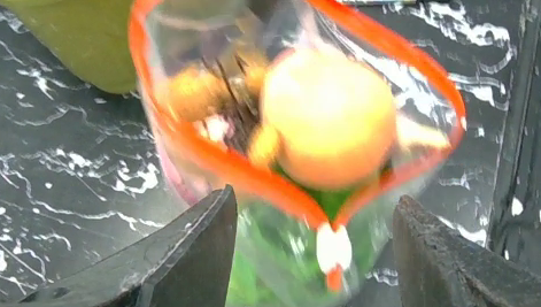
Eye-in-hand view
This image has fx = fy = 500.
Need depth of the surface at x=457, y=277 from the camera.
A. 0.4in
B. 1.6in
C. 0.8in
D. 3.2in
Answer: D. 3.2in
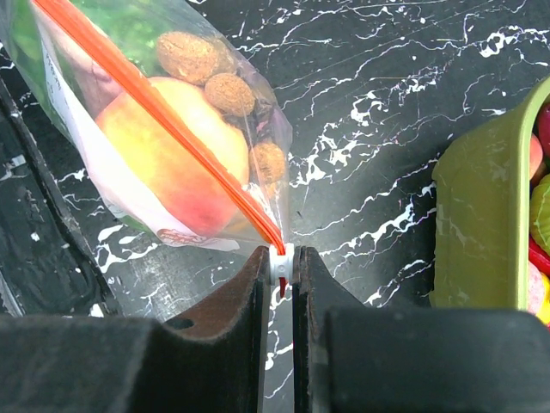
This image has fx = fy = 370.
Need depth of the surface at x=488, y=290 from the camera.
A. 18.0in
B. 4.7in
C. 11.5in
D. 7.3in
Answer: C. 11.5in
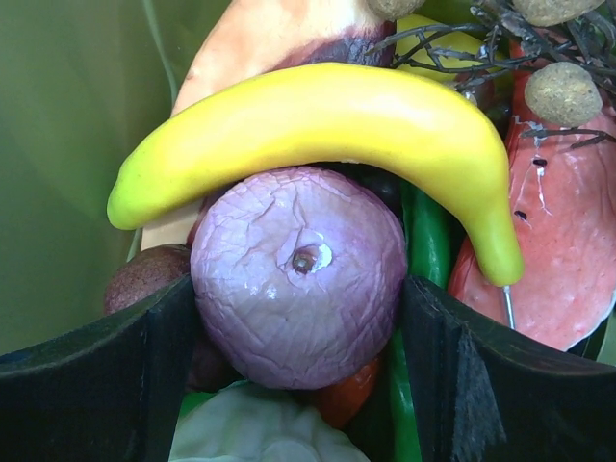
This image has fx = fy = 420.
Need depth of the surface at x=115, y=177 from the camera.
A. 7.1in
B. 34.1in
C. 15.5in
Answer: A. 7.1in
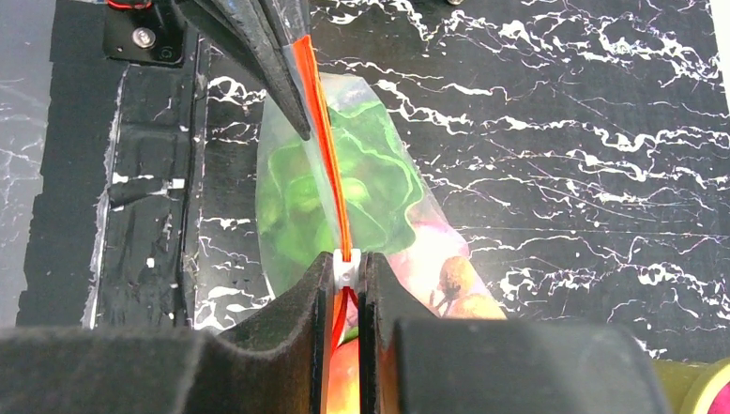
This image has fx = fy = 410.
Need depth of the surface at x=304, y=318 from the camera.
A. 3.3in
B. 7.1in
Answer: A. 3.3in
